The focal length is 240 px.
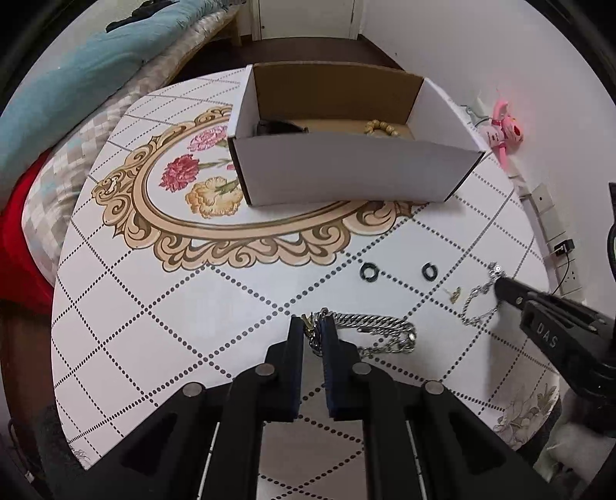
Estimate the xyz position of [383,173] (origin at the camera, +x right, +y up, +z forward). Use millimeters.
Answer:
(51, 62, 151)

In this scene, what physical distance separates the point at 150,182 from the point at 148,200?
2.5 cm

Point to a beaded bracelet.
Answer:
[380, 125]

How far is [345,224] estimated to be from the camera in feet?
0.576

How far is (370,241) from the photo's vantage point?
0.564 ft

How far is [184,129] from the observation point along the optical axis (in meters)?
0.214

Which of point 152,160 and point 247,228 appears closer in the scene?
point 247,228

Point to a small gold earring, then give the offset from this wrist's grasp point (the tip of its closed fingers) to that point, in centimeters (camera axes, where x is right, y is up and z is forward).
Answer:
[454, 294], offset (11.3, 0.9, 2.8)

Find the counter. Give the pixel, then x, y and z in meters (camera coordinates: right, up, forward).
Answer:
(193, 308), at (-0.082, -0.033, 0.148)

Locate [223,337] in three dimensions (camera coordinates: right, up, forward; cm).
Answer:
(-5.7, -5.0, 14.2)

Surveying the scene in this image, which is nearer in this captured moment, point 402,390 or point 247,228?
point 402,390

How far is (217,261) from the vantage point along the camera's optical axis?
0.527ft

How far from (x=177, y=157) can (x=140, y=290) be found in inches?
5.46

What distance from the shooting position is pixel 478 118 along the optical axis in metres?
0.567

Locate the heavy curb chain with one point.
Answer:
[379,333]

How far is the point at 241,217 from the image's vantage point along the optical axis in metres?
0.174

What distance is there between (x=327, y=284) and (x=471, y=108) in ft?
3.202

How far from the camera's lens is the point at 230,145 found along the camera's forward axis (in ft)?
0.384

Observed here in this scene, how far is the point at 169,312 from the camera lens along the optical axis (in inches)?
5.71

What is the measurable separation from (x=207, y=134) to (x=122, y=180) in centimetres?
11.0

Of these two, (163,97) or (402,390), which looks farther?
(163,97)
